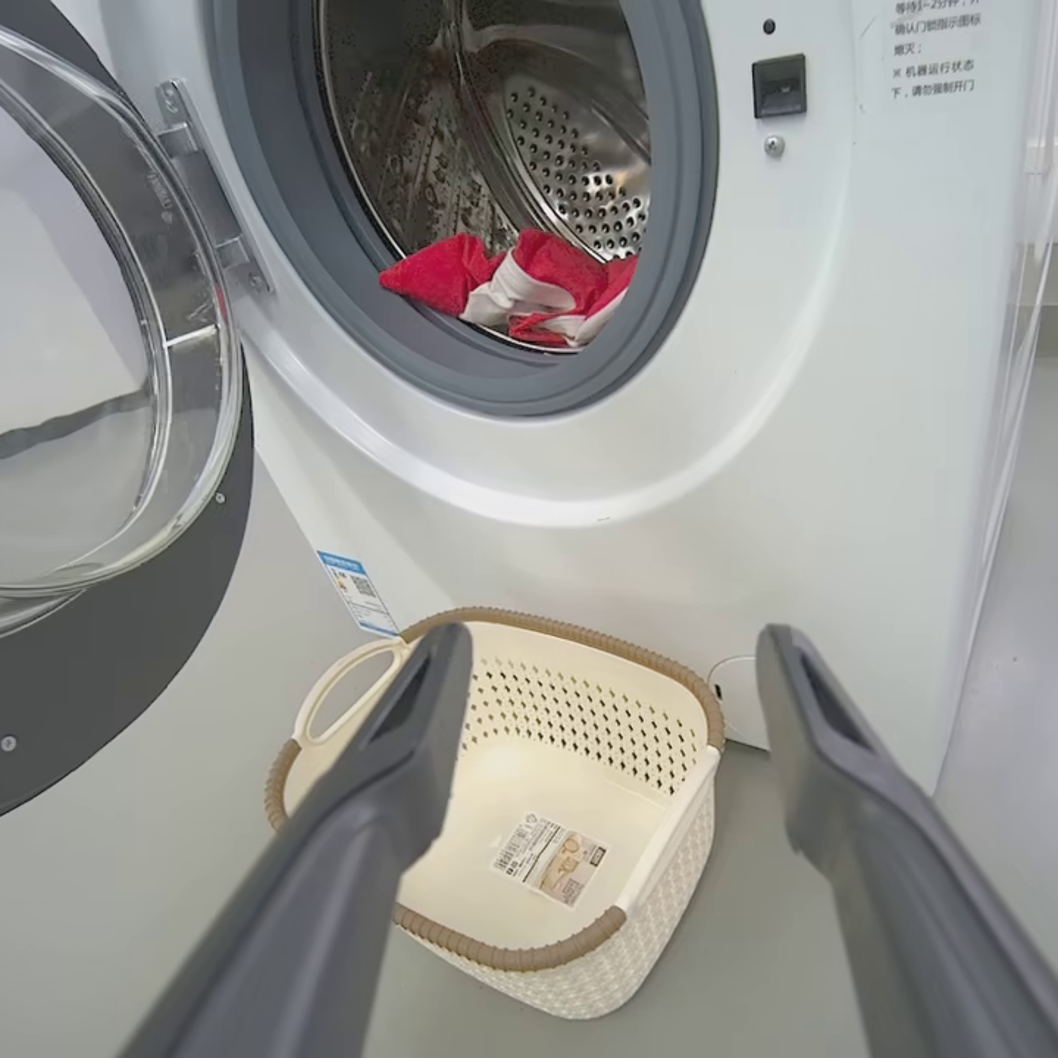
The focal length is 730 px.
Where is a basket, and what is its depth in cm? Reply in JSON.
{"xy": [664, 692], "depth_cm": 51.2}
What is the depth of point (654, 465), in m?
0.462
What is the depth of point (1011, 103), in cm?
25.1
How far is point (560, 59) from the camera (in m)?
0.687
